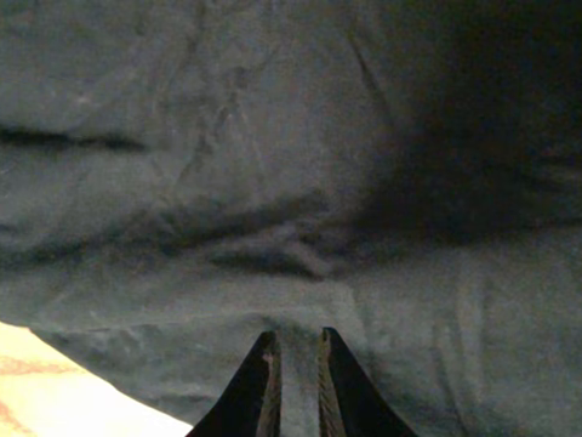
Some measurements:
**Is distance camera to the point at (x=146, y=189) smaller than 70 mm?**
no

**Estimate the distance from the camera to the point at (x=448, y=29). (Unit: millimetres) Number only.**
120

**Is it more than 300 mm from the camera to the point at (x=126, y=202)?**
no

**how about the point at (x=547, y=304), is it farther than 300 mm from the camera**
no

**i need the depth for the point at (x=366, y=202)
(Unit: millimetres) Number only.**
136

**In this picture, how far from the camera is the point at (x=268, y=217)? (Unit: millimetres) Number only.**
142

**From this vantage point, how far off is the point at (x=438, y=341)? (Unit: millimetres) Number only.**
139

